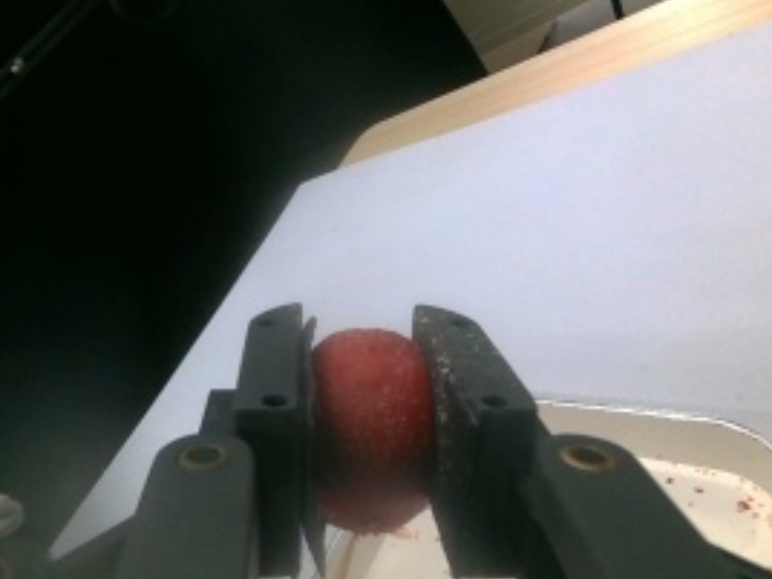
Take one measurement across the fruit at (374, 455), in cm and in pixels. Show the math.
True size ≈ 3.3 cm
Edge pixels: (371, 329), (376, 530)
Apparent size = sqrt((376 - 371)^2 + (530 - 329)^2) = 201 px
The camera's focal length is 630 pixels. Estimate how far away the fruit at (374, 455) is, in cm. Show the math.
Depth = focal length * true size / apparent size = 630 * 3.3 / 201 = 10.3 cm
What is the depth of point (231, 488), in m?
0.07
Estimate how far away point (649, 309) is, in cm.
23.7
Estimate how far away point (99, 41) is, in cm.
109.4
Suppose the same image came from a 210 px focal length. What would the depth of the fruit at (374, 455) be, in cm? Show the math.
Depth = focal length * true size / apparent size = 210 * 3.3 / 201 = 3.4 cm
